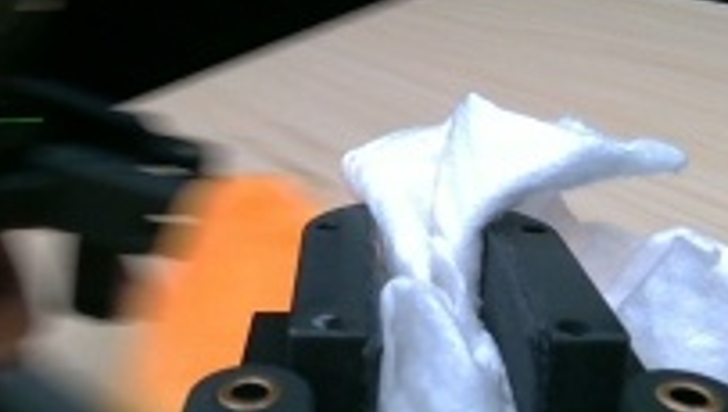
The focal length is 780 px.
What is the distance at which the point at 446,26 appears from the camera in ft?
1.924

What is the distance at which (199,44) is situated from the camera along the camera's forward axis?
0.746m

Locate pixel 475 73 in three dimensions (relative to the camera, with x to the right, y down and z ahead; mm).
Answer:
(71, -86, 507)

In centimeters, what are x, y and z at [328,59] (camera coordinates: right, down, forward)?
(-2.6, -10.6, 56.2)

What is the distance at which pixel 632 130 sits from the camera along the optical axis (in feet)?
1.368

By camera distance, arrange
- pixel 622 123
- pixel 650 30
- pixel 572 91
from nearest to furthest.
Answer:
pixel 622 123
pixel 572 91
pixel 650 30

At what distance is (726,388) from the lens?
6.8 cm

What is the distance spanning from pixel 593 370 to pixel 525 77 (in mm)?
439

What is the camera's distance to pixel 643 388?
6.7 cm

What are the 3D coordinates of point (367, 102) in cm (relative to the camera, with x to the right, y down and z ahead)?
(0.2, -6.5, 49.0)

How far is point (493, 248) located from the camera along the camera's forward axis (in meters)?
0.090

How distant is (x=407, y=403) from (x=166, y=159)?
0.130m

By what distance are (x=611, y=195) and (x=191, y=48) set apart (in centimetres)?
49.0

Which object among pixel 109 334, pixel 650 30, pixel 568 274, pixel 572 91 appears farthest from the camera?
pixel 650 30

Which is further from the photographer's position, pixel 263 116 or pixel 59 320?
pixel 263 116

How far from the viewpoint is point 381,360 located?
0.084 m

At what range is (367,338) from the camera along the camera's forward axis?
7.4 centimetres

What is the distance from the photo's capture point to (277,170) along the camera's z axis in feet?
1.409

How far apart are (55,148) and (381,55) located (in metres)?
0.384

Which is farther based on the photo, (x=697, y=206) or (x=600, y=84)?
(x=600, y=84)

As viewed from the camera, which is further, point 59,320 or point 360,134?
point 360,134
